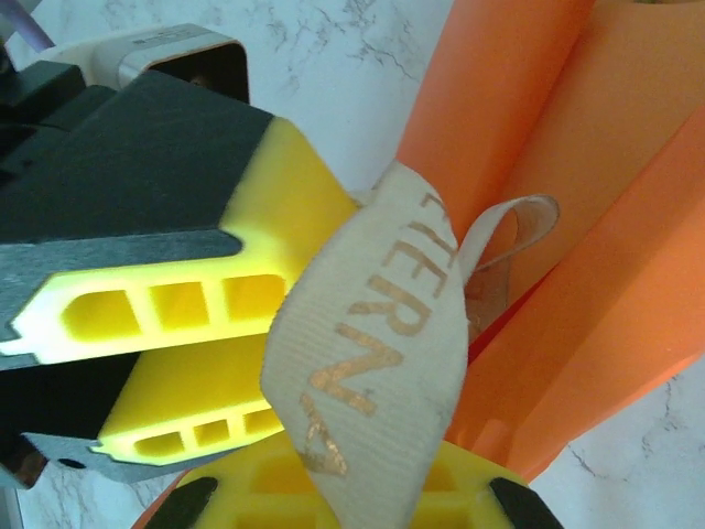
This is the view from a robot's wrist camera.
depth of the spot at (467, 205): 6in
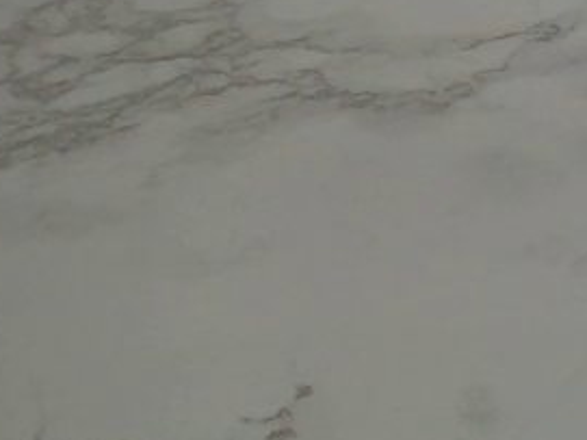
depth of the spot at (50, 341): 8in
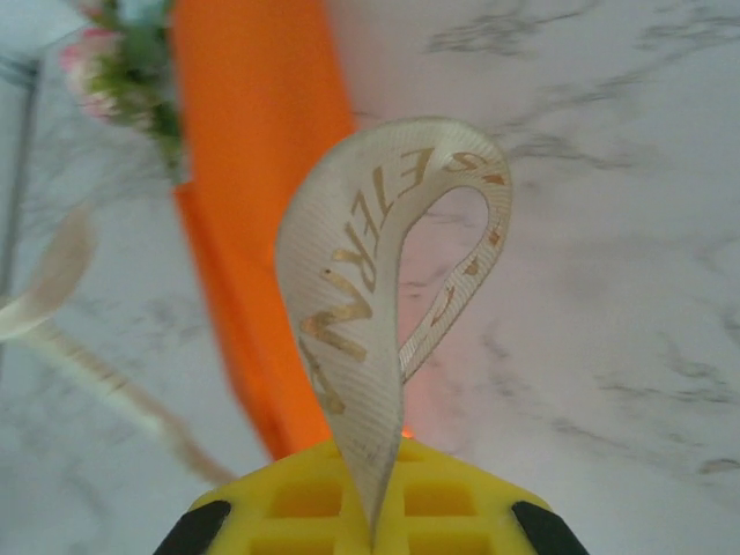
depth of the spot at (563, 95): 9in
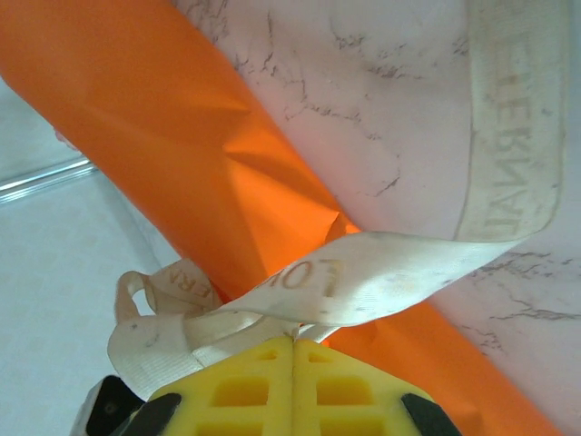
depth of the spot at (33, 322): 24in
